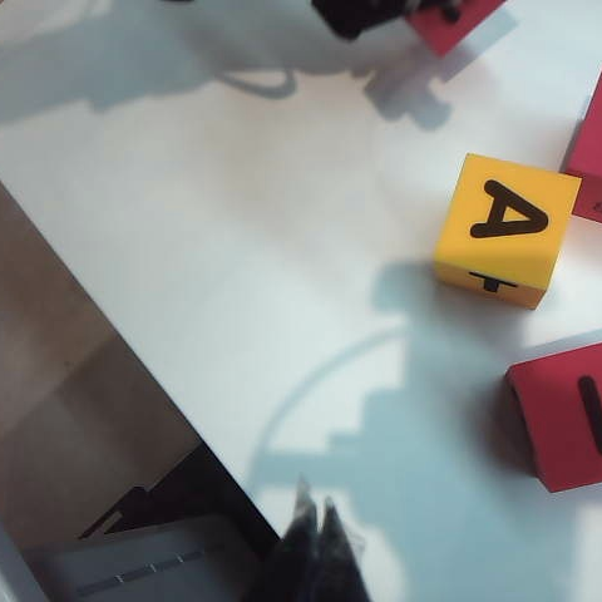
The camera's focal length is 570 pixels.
How long is a straight line from the fingertips to the yellow block? (in centimeters)

The gap between the jaw tips and the yellow block is about 17.1 cm.

how far ahead along the gripper direction is the red cube @ <442, 34>
(in centimeters)

The forward offset of the red cube @ <442, 34> from the gripper's fingertips along the gripper's pointing direction is 23.2 cm.

Identify whether the red cube @ <442, 34> is left or right of the gripper in the image.

Relative to the gripper, the red cube @ <442, 34> is on the right.

